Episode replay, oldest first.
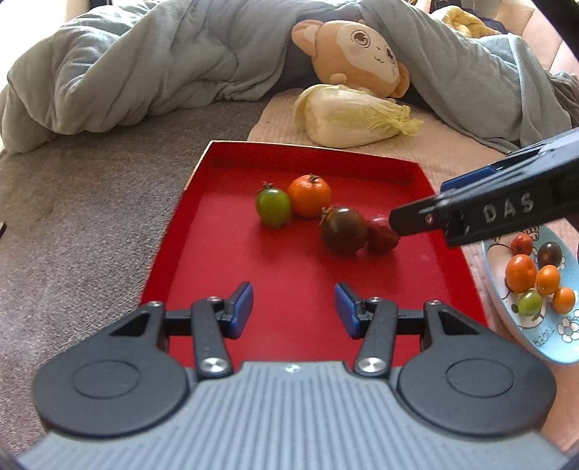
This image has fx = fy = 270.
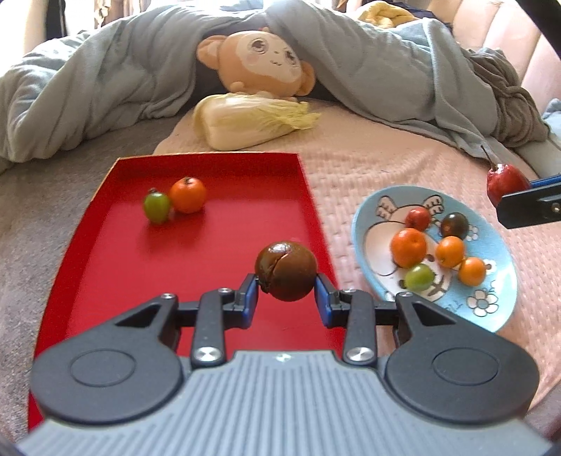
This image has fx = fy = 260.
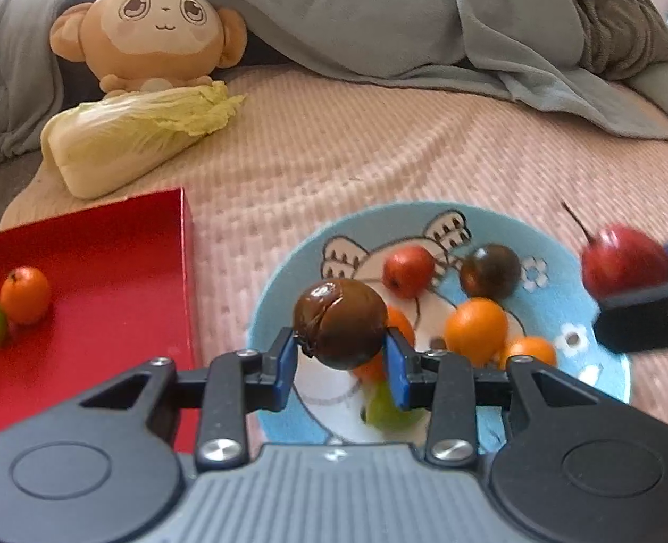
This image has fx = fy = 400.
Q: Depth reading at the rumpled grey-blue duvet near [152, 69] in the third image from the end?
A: approximately 326 millimeters
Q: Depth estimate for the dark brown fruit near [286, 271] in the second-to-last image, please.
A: approximately 141 millimeters
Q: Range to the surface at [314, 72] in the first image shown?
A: approximately 458 millimeters
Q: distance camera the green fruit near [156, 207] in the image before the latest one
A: approximately 243 millimeters
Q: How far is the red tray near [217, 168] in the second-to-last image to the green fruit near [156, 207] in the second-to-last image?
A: approximately 99 millimeters
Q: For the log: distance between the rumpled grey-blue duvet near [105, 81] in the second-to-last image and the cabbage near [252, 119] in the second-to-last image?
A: approximately 338 millimeters
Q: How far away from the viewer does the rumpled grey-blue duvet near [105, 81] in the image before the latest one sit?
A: approximately 376 millimeters
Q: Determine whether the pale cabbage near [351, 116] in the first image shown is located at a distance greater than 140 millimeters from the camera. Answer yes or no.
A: yes
